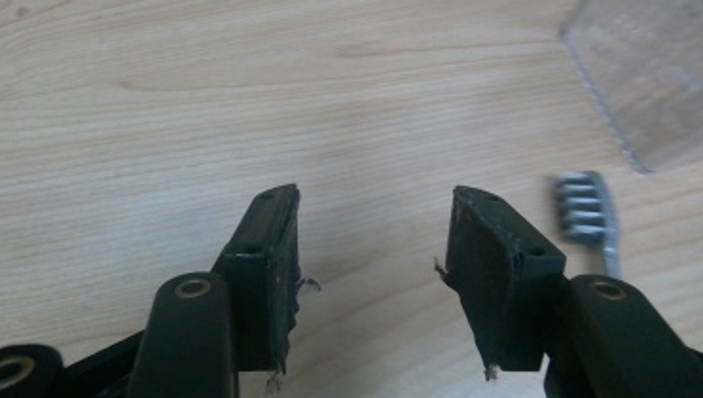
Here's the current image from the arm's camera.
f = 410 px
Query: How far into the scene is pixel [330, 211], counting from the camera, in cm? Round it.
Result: around 15 centimetres
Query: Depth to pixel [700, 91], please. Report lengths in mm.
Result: around 144 millimetres
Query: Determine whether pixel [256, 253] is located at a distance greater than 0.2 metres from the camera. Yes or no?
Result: no
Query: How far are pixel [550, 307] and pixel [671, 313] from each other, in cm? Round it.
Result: around 12 centimetres
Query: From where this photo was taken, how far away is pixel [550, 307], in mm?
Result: around 77 millimetres
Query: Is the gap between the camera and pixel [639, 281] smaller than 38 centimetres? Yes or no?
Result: yes
